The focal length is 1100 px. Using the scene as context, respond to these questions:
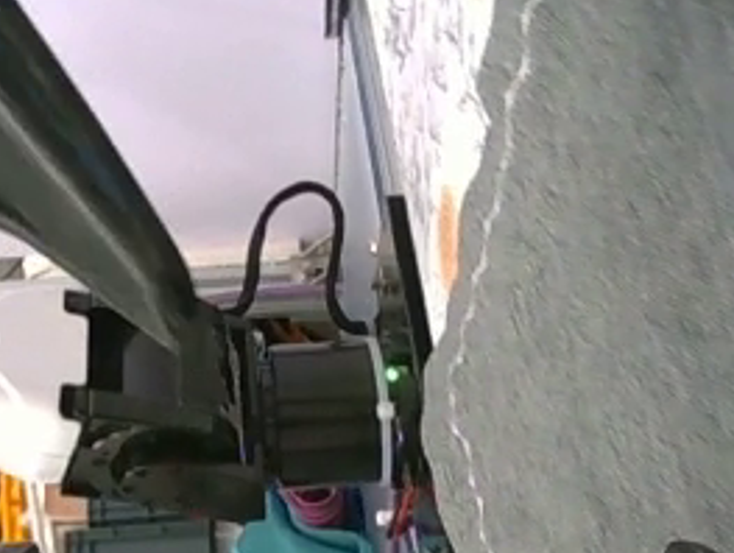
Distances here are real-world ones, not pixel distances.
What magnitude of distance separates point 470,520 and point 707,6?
218 mm

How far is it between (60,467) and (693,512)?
290 millimetres

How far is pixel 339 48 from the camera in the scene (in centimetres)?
72.7

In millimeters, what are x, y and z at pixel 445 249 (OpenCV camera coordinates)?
(28, -9, 403)

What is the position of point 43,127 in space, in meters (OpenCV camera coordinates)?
(-0.032, -0.014, 0.110)

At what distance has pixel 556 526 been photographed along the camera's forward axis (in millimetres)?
262

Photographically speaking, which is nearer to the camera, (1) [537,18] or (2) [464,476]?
(1) [537,18]

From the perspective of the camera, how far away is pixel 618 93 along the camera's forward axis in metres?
0.21

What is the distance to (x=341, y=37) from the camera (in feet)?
2.35

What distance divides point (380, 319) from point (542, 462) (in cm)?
24.3

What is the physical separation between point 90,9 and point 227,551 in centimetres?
201.3

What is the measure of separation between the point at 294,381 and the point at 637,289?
0.856 ft

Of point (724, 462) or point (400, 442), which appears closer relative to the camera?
point (724, 462)

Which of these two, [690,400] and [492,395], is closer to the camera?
[690,400]

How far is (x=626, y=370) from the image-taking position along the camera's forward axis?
0.21m

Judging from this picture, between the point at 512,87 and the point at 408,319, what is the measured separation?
0.20 meters

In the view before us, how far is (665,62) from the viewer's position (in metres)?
0.19

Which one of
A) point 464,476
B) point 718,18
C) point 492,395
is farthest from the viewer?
point 464,476

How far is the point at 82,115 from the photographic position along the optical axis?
0.11m

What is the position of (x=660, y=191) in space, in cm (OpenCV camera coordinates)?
(5.1, -1.4, 19.3)

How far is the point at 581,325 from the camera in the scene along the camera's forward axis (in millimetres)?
238

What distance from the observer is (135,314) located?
4.75 inches

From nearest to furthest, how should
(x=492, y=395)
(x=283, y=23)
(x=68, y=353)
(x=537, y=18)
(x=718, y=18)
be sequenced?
(x=718, y=18), (x=537, y=18), (x=492, y=395), (x=68, y=353), (x=283, y=23)
